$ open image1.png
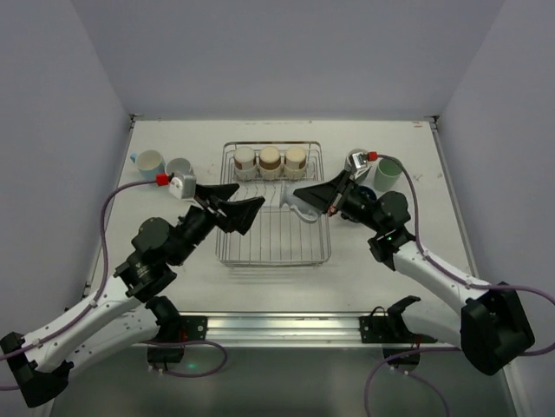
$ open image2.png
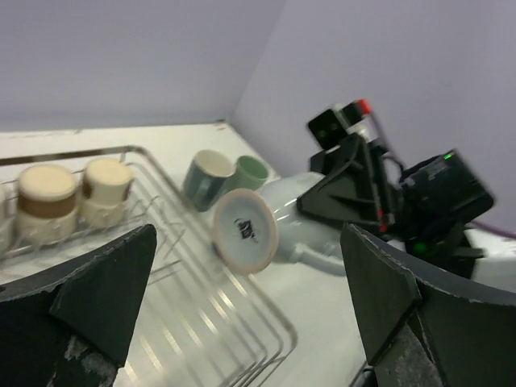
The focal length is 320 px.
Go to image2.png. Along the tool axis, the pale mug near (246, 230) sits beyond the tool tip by 6.1 cm.
